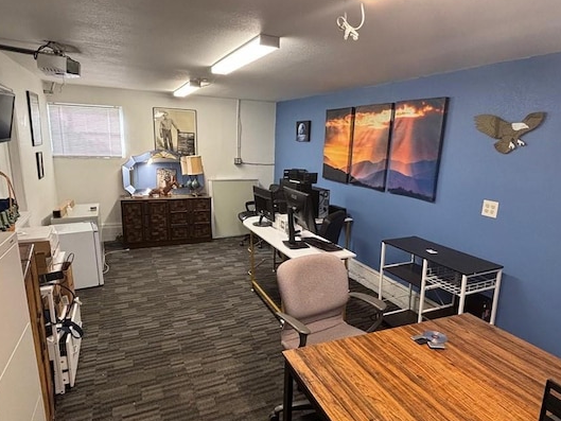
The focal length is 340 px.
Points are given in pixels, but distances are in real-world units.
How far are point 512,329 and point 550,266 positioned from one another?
62 cm

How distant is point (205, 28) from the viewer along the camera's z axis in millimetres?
2187

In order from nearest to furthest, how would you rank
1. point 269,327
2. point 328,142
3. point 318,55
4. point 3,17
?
point 3,17 < point 318,55 < point 269,327 < point 328,142

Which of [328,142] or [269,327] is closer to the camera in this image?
[269,327]

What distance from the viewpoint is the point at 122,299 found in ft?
12.3

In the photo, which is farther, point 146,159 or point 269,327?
point 146,159

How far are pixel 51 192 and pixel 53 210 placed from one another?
18.6 inches

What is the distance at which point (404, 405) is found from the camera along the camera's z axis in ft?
4.04

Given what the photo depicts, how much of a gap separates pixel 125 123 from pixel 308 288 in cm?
464

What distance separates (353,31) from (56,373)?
2768 millimetres

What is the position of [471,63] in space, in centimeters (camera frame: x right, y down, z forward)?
(156, -120, 279)

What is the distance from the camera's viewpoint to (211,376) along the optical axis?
2537 millimetres

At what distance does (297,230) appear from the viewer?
142 inches

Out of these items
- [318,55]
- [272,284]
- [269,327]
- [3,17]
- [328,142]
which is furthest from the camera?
[328,142]

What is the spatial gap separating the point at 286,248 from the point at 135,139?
3.83 metres

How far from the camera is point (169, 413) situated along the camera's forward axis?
7.21 ft

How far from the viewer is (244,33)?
88.6 inches

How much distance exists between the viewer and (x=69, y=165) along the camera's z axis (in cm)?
535

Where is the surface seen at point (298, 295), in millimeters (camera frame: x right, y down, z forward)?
(118, 546, 2163)

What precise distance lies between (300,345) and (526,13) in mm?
2070

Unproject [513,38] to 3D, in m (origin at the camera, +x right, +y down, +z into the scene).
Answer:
(1.44, -1.06, 2.11)

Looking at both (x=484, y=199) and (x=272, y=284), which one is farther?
(x=272, y=284)

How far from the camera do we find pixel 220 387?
2.43m
